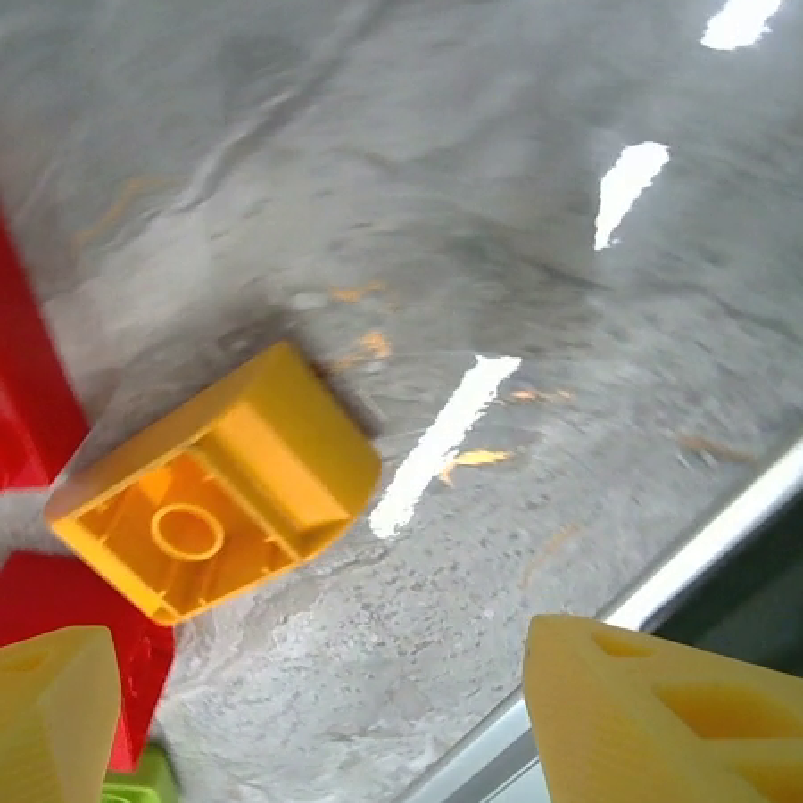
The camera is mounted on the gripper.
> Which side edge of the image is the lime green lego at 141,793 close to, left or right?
Left.
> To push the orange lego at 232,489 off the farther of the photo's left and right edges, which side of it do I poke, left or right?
Left.
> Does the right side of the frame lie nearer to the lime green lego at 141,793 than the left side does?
No.
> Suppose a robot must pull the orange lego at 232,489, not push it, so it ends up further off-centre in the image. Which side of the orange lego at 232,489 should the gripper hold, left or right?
Left.
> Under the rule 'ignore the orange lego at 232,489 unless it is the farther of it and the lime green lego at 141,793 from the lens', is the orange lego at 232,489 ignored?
Yes.
